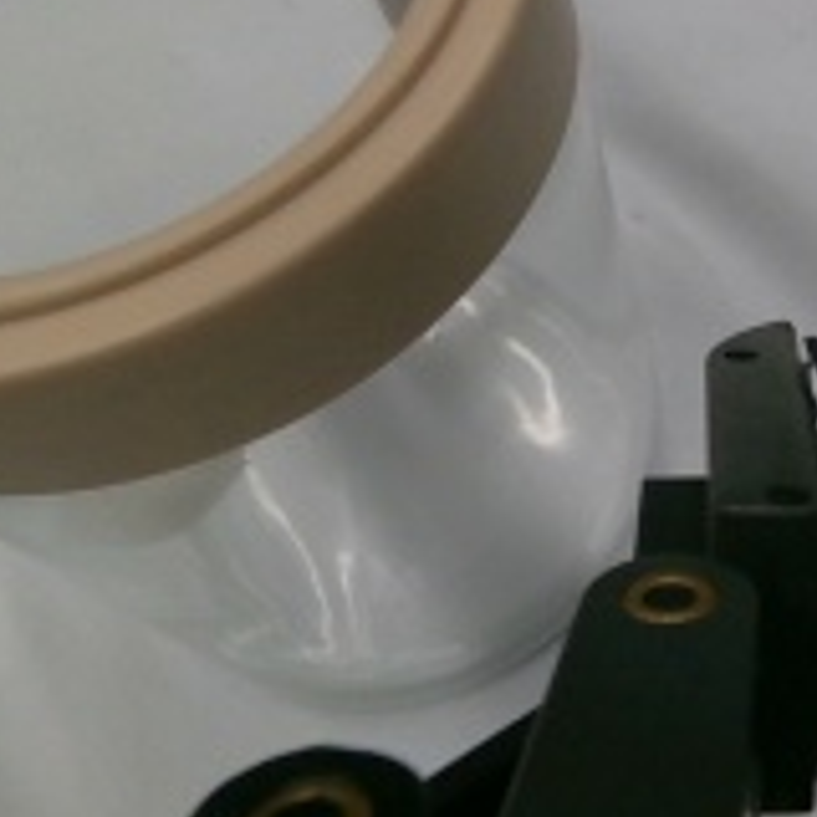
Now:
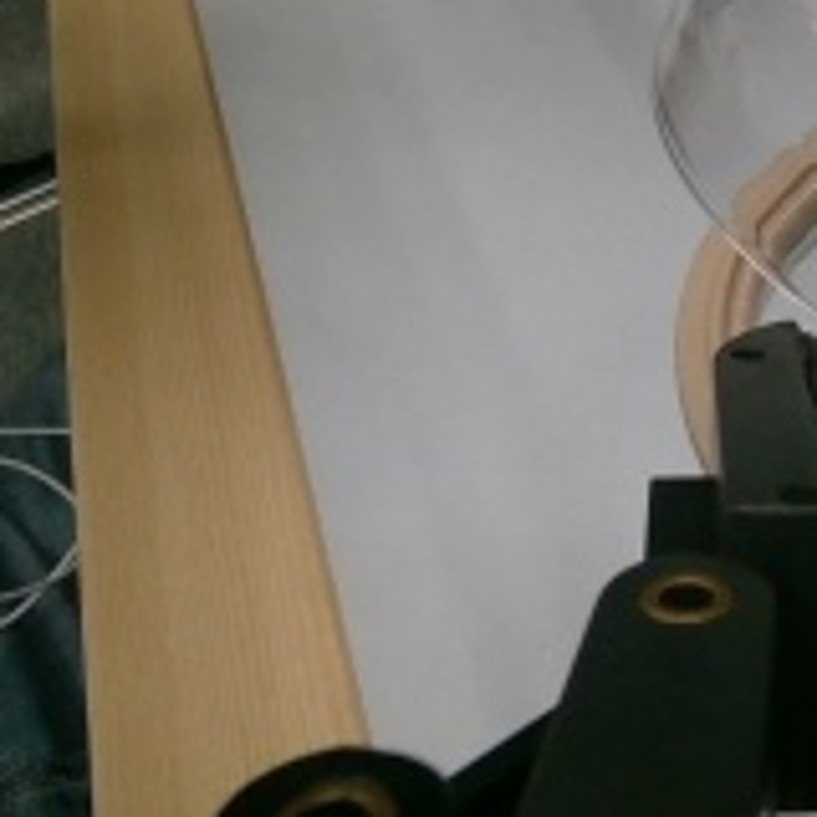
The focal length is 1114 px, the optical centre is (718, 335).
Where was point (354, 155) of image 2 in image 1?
out of view
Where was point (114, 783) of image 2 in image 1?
out of view
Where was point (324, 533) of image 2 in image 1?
out of view
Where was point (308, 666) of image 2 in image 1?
out of view
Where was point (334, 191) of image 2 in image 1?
out of view
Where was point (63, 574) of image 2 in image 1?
out of view
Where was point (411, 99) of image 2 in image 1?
out of view
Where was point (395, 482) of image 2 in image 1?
out of view
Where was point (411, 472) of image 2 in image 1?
out of view
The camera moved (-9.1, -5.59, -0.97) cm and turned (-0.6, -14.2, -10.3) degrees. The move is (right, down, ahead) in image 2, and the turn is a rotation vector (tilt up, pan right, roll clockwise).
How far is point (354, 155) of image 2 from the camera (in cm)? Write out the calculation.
In image 1: out of view, so can't triangulate
Depth ~ 30.6 cm
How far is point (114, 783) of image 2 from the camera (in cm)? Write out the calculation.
In image 1: out of view, so can't triangulate
Depth ~ 22.3 cm
